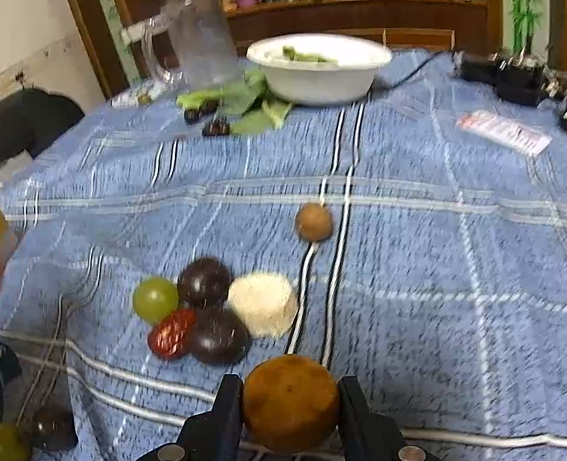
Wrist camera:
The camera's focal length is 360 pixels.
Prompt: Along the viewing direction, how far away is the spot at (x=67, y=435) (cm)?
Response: 12 cm

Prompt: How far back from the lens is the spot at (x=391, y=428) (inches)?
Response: 3 in

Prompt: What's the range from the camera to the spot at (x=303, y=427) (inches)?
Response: 3 in

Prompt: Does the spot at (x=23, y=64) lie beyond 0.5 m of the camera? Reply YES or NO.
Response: YES

